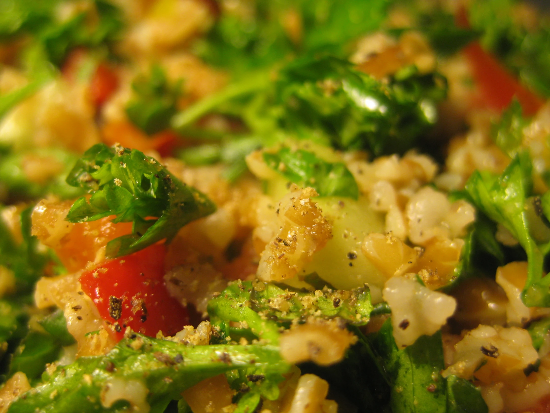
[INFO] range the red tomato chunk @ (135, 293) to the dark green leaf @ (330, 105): 1.1 inches
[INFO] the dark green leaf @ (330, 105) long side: 1.1 inches
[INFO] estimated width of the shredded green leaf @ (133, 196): 0.3 inches
